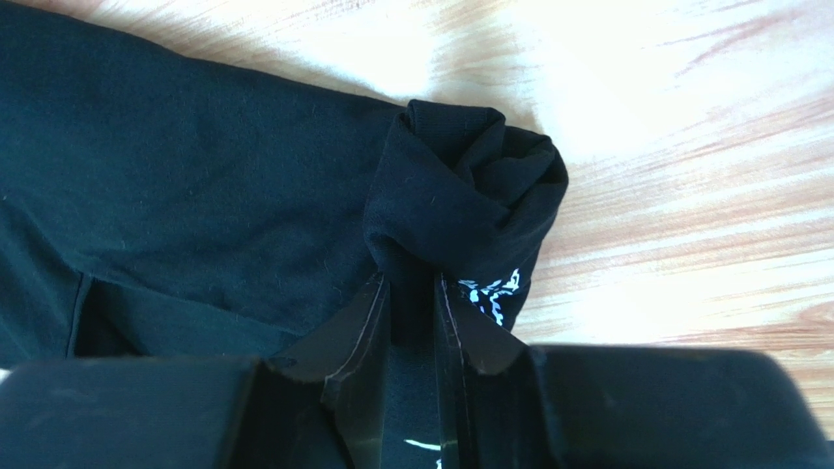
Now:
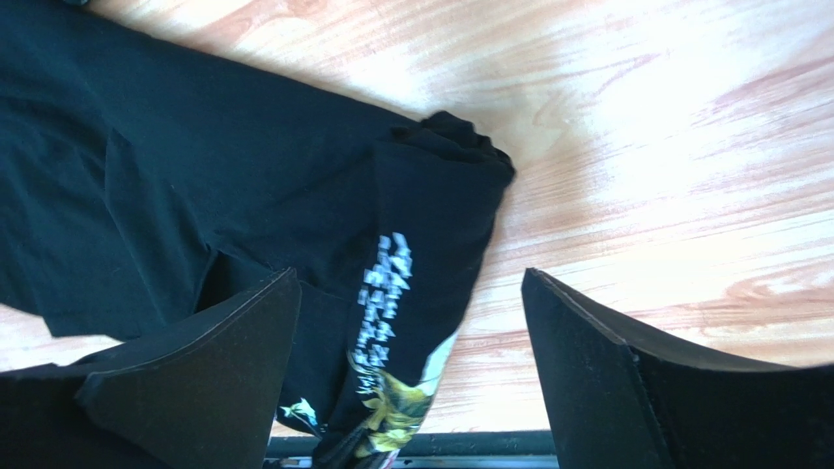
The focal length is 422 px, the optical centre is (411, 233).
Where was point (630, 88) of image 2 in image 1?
[727, 69]
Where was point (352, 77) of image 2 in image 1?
[325, 43]
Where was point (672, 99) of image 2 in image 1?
[782, 84]
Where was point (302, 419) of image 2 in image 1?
hidden
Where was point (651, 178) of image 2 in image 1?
[732, 187]
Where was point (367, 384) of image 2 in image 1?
moved
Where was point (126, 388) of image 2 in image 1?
on the gripper
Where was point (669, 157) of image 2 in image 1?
[762, 161]
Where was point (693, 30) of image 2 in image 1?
out of view
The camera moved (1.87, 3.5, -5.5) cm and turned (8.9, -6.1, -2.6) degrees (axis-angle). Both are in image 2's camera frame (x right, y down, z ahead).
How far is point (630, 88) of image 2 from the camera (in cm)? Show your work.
Match in image 1: (727, 69)
Lens distortion: small
Without the rotation = (727, 69) rotated by (-8.9, 6.1, 2.6) degrees = (792, 145)
Disparity in x = 792 − 630 = 162 px
Pixels from centre = 792 − 411 = 381 px
Depth = (focal length × move right − pixels from centre × move ahead) / disparity = (422 × 1.87 − 381 × (-5.5)) / 162 = (789.14 − (-2095.5)) / 162 = 2884.64 / 162 = 17.8 cm
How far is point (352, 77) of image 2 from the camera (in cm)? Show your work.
Match in image 1: (325, 43)
Lens distortion: small
Without the rotation = (325, 43) rotated by (-8.9, 6.1, 2.6) degrees = (381, 117)
Disparity in y = 117 − 77 = 40 px
Pixels from centre = 117 − 233 = -116 px
Depth = (focal length × move down − pixels from centre × move ahead) / disparity = (422 × 3.5 − (-116) × (-5.5)) / 40 = (1477 − 638) / 40 = 839 / 40 = 21.0 cm
